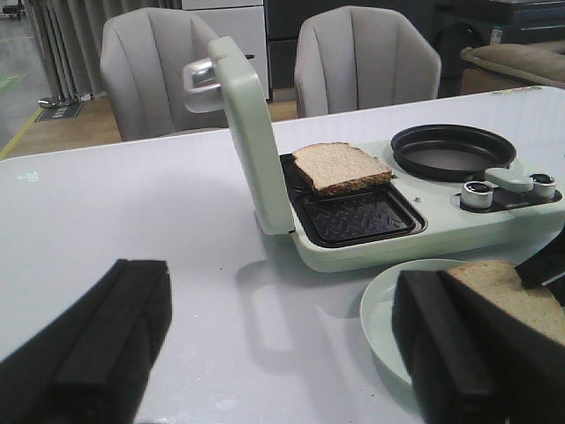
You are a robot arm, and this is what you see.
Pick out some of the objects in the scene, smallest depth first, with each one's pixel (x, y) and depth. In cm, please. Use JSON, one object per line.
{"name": "light green plate", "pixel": [376, 303], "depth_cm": 45.0}
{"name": "light green breakfast machine", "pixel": [410, 216], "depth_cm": 49.2}
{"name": "black frying pan", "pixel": [436, 152], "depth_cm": 65.1}
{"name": "beige chair", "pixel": [349, 58], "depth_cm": 143.2}
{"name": "beige chair", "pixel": [146, 51], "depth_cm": 162.1}
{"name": "beige chair", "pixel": [504, 66], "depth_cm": 168.8}

